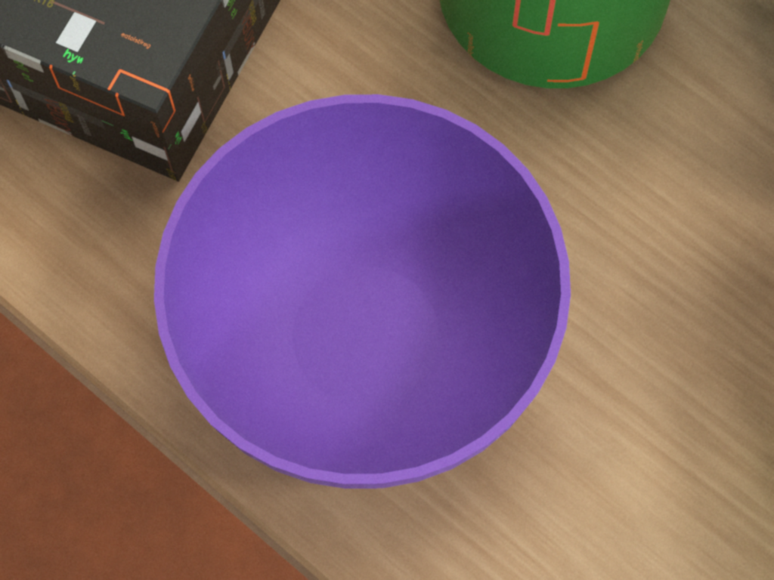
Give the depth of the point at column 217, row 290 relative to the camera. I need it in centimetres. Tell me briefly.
Estimated at 52.3 centimeters.
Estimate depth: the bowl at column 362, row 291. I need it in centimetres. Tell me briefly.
About 54.1 centimeters from the camera.
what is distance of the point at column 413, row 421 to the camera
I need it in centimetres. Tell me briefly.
Close to 52.3 centimeters.
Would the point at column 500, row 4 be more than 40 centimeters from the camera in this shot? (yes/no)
yes
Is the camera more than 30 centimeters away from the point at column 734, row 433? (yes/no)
yes
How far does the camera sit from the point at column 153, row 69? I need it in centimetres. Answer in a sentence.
It's roughly 51.3 centimeters from the lens.
